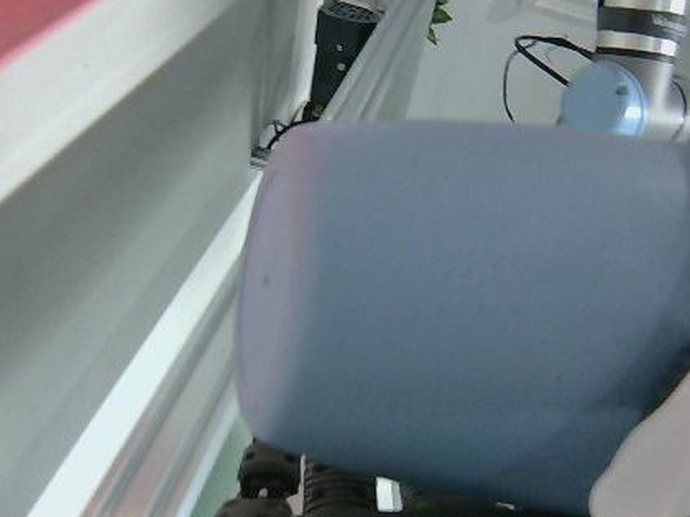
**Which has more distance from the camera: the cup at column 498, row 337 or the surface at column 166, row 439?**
the surface at column 166, row 439

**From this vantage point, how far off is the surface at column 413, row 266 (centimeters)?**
9.8 centimeters

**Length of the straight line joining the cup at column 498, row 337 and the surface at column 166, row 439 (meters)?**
0.327 meters

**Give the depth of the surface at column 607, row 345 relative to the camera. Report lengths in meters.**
0.096 meters

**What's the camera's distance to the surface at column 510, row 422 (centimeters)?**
9.9 centimeters

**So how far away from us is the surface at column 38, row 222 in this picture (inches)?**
23.6 inches

